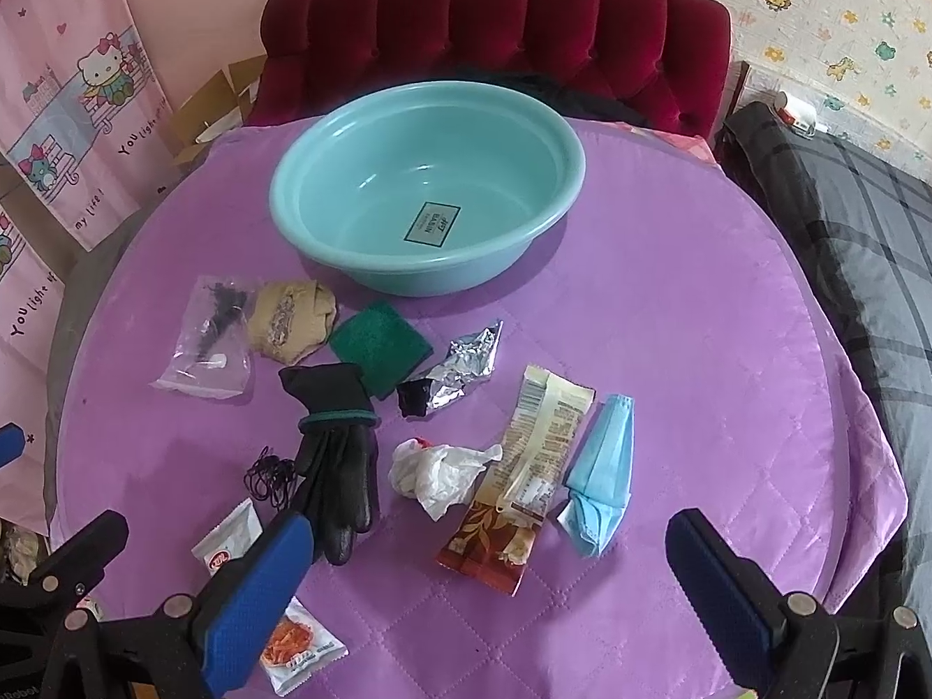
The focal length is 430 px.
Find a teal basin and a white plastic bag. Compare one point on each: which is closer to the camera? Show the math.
Teal basin: pixel (421, 189), depth ≈ 42.2 cm
White plastic bag: pixel (440, 476), depth ≈ 27.0 cm
Compare the depths: 27.0 < 42.2
Closer to the camera: white plastic bag
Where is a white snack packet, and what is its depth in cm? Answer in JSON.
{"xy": [300, 646], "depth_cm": 23.0}
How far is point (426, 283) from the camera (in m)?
0.325
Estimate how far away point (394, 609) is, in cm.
26.9
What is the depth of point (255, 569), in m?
0.079
